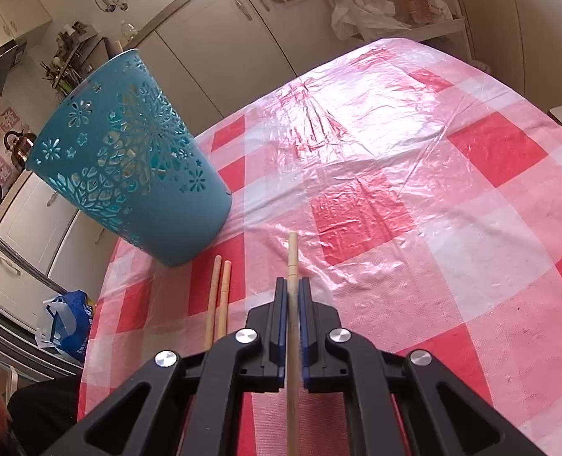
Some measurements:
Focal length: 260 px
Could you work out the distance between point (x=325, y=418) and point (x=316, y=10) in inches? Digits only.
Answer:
39.7
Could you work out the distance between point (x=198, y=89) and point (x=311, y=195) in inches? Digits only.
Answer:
39.7
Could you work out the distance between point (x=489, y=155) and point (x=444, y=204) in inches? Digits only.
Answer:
2.1
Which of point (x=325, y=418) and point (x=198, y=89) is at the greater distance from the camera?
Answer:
point (x=198, y=89)
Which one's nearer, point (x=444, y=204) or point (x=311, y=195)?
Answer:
point (x=444, y=204)
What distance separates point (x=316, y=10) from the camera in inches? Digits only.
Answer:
25.5
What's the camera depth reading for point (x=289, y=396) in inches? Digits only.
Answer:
4.0
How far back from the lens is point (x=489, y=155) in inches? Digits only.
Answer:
4.6
